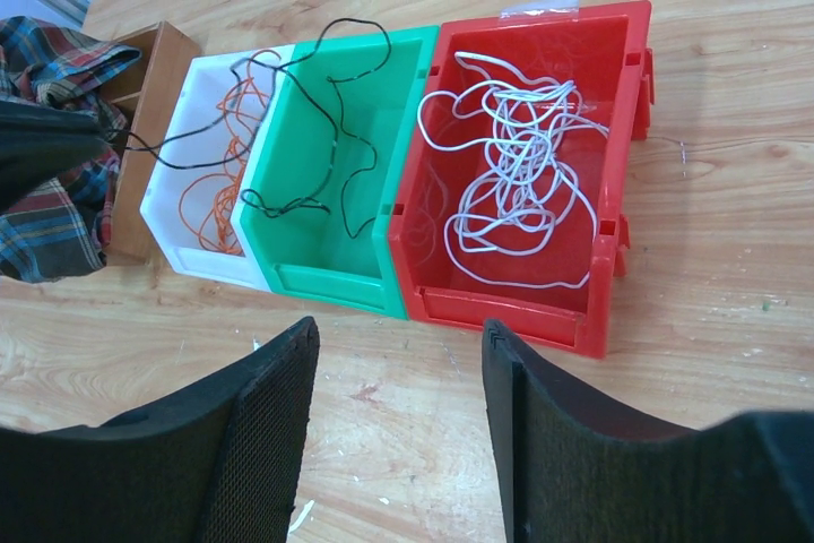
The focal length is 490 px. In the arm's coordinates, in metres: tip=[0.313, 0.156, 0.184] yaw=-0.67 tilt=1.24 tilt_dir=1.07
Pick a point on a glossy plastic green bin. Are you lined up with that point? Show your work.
Glossy plastic green bin: pixel (306, 276)
Where the gripper would land, going straight down: (536, 383)
Offset right in the image ≈ -0.145 m
Offset up in the image ≈ 0.075 m
Image right, in the arm's axes = (cos(yaw), sin(yaw)) = (cos(-0.67), sin(-0.67)) = (0.784, -0.621)
Image up, in the arm's axes = (-sin(yaw), cos(yaw)) = (0.621, 0.784)
Move = offset right × image right + offset up × image up = -0.145 × (0.784, -0.621) + 0.075 × (0.621, 0.784) = (-0.067, 0.149) m
Target = tip + move = (0.313, 0.156) + (-0.067, 0.149) = (0.246, 0.305) m
Length of the move = √((-0.067)² + 0.149²) = 0.163 m
Lined up (within 0.02 m)? 0.163 ≥ 0.02, so no
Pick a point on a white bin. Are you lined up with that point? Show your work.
White bin: pixel (210, 79)
Where the gripper would land, going straight down: (536, 383)
Offset right in the image ≈ -0.244 m
Offset up in the image ≈ 0.258 m
Image right, in the arm's axes = (cos(yaw), sin(yaw)) = (cos(-0.67), sin(-0.67)) = (0.784, -0.621)
Image up, in the arm's axes = (-sin(yaw), cos(yaw)) = (0.621, 0.784)
Move = offset right × image right + offset up × image up = -0.244 × (0.784, -0.621) + 0.258 × (0.621, 0.784) = (-0.031, 0.354) m
Target = tip + move = (0.313, 0.156) + (-0.031, 0.354) = (0.282, 0.510) m
Length of the move = √((-0.031)² + 0.354²) = 0.355 m
Lined up (within 0.02 m)? 0.355 ≥ 0.02, so no
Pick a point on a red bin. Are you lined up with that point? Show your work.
Red bin: pixel (582, 45)
Where the gripper would land, going straight down: (536, 383)
Offset right in the image ≈ 0.056 m
Offset up in the image ≈ 0.177 m
Image right, in the arm's axes = (cos(yaw), sin(yaw)) = (cos(-0.67), sin(-0.67)) = (0.784, -0.621)
Image up, in the arm's axes = (-sin(yaw), cos(yaw)) = (0.621, 0.784)
Move = offset right × image right + offset up × image up = 0.056 × (0.784, -0.621) + 0.177 × (0.621, 0.784) = (0.154, 0.104) m
Target = tip + move = (0.313, 0.156) + (0.154, 0.104) = (0.467, 0.260) m
Length of the move = √(0.154² + 0.104²) = 0.186 m
Lined up (within 0.02 m)? 0.186 ≥ 0.02, so no
